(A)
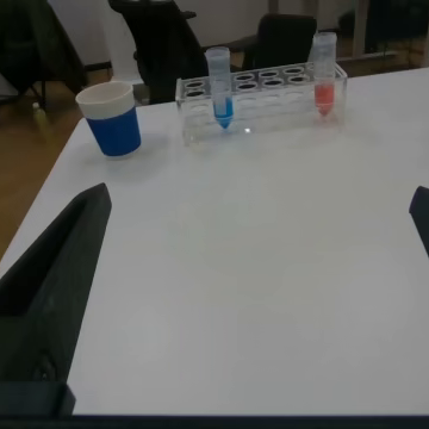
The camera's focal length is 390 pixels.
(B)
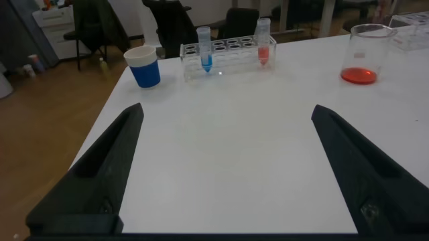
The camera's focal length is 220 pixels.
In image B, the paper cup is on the left.
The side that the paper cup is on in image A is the left.
